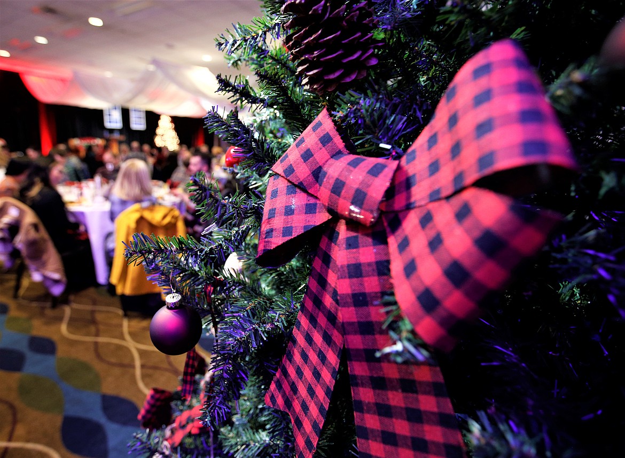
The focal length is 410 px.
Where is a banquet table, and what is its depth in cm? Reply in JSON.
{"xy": [102, 222], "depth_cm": 435.9}
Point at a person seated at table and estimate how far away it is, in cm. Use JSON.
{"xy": [59, 228], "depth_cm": 416.6}
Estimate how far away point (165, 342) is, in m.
1.162
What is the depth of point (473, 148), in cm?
82.5
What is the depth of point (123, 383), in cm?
297.1
